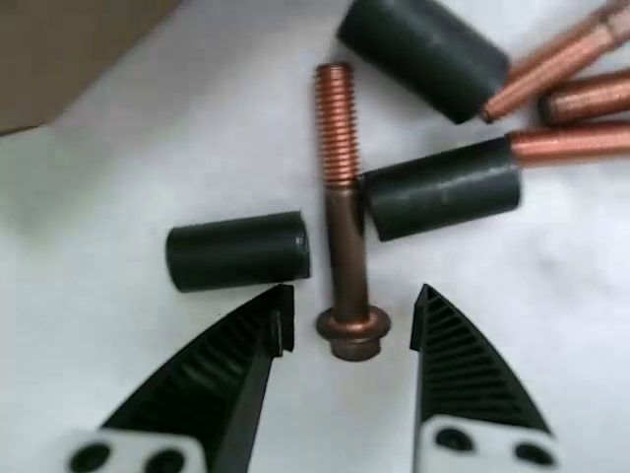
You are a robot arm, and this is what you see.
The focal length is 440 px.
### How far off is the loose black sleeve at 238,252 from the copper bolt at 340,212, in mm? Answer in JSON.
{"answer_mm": 28}

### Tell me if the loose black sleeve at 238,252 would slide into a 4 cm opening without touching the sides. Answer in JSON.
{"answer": true}

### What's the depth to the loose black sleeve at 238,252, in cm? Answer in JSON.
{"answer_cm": 11.5}

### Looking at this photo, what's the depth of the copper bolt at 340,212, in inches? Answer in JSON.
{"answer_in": 4.6}

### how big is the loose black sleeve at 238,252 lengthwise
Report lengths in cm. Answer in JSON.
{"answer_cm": 3.8}

